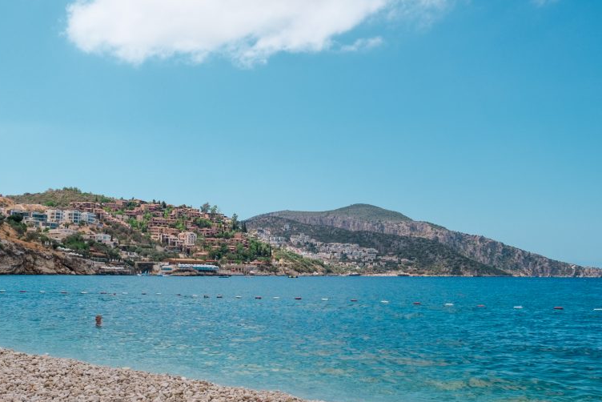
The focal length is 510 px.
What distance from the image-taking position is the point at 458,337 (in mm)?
31346

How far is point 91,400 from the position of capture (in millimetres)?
11604

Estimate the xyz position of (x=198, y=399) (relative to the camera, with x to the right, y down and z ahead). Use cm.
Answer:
(-243, 473, 1181)

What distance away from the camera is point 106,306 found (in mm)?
49228

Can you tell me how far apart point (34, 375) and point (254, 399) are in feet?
22.2

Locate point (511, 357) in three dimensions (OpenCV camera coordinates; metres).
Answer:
(9.87, 7.40, 23.90)

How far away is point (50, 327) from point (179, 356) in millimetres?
14156

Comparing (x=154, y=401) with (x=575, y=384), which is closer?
(x=154, y=401)

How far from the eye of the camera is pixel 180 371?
717 inches

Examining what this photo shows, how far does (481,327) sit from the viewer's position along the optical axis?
124ft

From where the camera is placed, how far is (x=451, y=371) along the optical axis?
19935mm

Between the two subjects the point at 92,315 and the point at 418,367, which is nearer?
the point at 418,367

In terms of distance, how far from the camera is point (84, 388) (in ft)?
41.6

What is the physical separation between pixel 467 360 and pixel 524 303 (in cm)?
5582

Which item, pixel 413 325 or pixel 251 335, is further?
pixel 413 325

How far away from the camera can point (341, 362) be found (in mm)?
21306

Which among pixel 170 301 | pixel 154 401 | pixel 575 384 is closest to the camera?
pixel 154 401

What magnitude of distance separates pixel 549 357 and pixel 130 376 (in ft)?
64.1

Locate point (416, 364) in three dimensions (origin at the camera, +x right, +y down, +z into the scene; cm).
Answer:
(481, 688, 2111)

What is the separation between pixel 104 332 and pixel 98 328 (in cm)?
224

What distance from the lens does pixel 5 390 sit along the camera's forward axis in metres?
12.4

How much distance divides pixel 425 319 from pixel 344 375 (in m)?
27.7

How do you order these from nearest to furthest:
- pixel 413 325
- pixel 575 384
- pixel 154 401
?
pixel 154 401 < pixel 575 384 < pixel 413 325
